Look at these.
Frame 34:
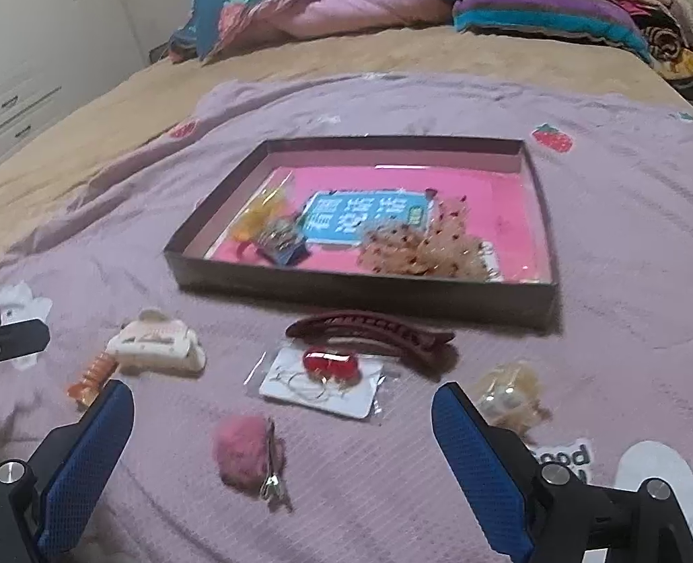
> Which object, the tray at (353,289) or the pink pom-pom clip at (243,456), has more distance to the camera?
The tray.
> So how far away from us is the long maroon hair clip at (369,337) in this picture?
0.268 m.
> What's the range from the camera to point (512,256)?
0.316 m.
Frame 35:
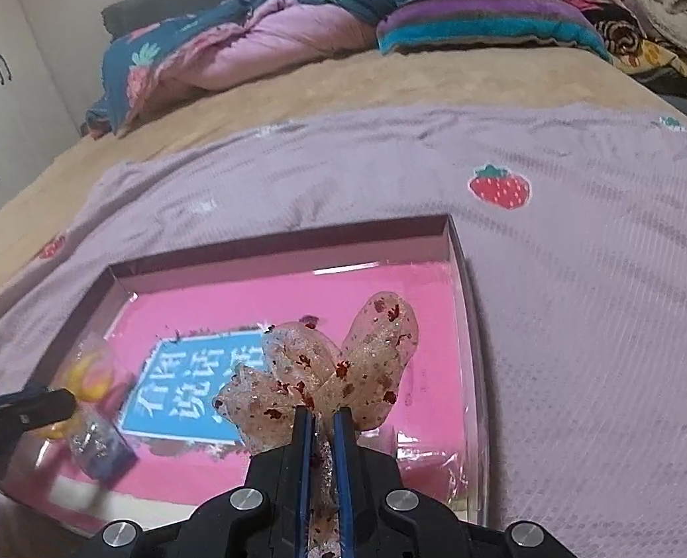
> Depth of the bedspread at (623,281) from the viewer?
0.226 m.
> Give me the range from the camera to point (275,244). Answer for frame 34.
0.343 m.
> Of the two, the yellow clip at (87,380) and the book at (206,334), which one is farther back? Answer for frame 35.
The book.
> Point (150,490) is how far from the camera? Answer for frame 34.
0.203 m.
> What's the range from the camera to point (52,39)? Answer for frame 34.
1.695 m.
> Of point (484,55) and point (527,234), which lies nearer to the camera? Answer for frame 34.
Point (527,234).
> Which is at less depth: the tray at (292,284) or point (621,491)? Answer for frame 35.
Point (621,491).
